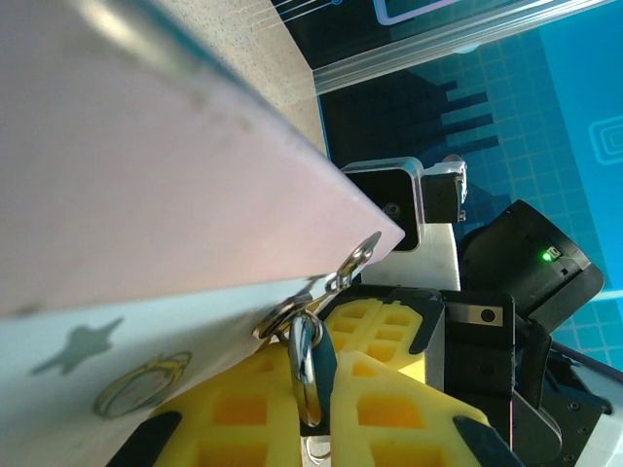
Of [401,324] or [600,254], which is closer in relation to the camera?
[401,324]

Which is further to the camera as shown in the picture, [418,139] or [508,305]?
[418,139]

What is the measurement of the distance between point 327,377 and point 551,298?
0.666 feet

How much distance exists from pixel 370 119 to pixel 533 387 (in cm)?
61.6

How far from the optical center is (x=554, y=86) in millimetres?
653

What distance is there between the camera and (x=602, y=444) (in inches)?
8.91

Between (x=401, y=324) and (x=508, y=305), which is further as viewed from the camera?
(x=508, y=305)

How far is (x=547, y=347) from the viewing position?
0.760ft

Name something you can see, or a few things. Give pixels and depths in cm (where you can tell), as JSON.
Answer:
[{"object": "padlock", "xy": [326, 365], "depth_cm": 8.0}, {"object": "pale-blue tin", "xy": [147, 195]}]

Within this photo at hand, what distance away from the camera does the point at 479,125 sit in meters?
0.685

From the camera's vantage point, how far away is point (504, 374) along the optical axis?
164 millimetres

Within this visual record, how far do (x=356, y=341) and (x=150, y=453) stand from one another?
3.82 inches

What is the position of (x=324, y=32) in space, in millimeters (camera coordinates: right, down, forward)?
(23, -352, 661)

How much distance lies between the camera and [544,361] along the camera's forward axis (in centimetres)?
23.0

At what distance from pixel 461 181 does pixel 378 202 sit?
4.0 cm

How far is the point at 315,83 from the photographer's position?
2.513ft

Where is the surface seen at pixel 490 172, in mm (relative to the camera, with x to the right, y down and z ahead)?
(318, -107, 672)

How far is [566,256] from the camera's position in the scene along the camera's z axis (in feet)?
0.707
